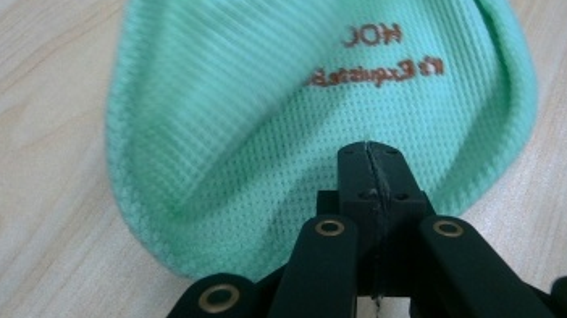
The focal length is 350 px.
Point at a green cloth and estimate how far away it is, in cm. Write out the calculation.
Location: (294, 57)
Edge pixels: (107, 117), (533, 117)
Size in pixels = 533 - 107 = 426 px
Real size ≈ 13.4 cm
Depth = focal length × real size / size in pixels = 350 × 13.4 / 426 = 11.0 cm
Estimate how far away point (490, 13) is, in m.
0.117
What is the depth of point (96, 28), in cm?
12.6
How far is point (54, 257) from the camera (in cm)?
10.1
